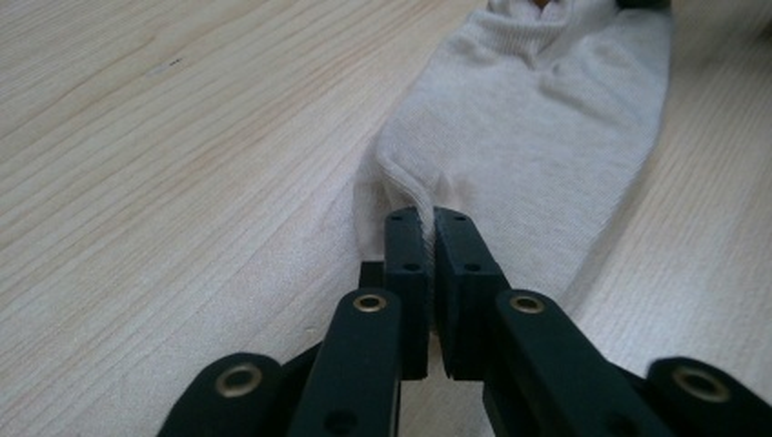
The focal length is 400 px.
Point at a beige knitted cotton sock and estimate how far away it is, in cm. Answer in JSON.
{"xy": [516, 141], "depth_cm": 14.1}
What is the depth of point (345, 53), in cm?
17.9
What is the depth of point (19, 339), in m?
0.119
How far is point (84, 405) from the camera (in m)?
0.111
